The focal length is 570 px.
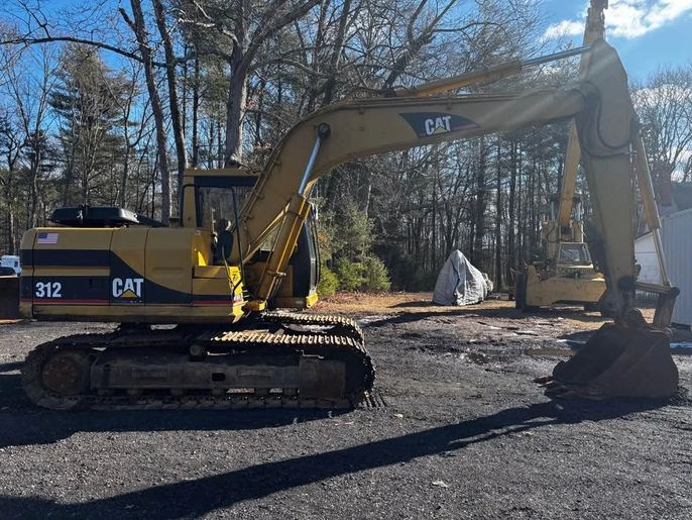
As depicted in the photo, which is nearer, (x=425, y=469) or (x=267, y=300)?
(x=425, y=469)

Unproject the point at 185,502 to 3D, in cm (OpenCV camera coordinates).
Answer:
(-116, 175, 412)

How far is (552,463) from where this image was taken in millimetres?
4832

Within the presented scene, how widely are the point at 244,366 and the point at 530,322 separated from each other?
1085 centimetres

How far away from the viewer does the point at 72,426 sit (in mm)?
5961

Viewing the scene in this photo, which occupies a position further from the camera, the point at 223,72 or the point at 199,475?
the point at 223,72

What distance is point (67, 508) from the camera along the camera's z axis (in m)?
4.03

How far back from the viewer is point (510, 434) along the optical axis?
5641 mm

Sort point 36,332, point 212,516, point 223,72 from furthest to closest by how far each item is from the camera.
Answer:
point 223,72 → point 36,332 → point 212,516

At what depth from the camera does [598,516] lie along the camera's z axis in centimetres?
388

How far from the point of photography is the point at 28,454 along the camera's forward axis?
513cm

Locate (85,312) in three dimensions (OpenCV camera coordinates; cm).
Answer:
(-299, 60, 654)

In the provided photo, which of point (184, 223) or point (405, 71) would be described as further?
point (405, 71)

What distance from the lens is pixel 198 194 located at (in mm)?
7250

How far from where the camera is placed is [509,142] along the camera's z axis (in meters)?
40.9

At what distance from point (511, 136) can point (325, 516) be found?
37.3 meters

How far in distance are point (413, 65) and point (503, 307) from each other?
28.8ft

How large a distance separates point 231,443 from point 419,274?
1285 inches

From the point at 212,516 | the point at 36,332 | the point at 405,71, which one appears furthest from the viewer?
the point at 405,71

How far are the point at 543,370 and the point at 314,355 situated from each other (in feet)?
13.3

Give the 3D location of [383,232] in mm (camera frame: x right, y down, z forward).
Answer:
(2287, -1646, 34469)

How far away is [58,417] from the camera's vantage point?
6.29 meters

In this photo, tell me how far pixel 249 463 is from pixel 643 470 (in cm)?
328
